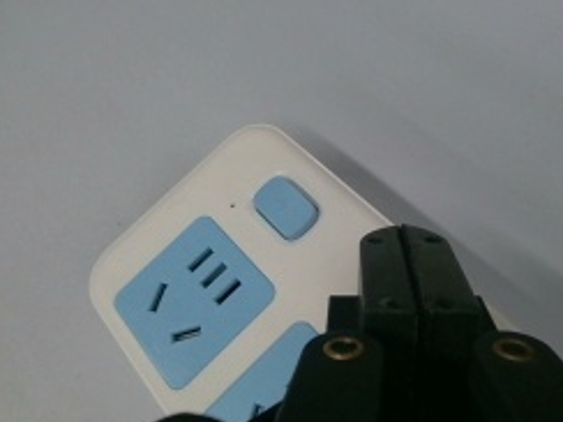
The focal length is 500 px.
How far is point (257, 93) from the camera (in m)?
0.19
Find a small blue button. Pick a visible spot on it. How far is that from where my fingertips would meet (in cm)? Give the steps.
Where the fingertips would meet: pixel (387, 259), depth: about 11.2 cm
Small blue button: pixel (284, 206), depth: about 13.0 cm
Ahead = object depth - fingertip depth = 13.0 - 11.2 = 1.8 cm
Right of the fingertips: about -2.5 cm
Down from the fingertips: about -1.3 cm
Total distance = sqrt(ahead^2 + right^2 + down^2) = sqrt(1.8^2 + (-2.5)^2 + (-1.3)^2) = 3.3 cm
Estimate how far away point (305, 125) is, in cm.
17.5
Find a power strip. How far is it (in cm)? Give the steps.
Pixel: (218, 277)
Opposite edges: (145, 381), (323, 166)
Apparent size = sqrt((323 - 145)^2 + (381 - 166)^2) = 279 px
True size: about 6.9 cm
Depth = focal length * true size / apparent size = 500 * 6.9 / 279 = 12.4 cm
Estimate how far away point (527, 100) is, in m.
0.16
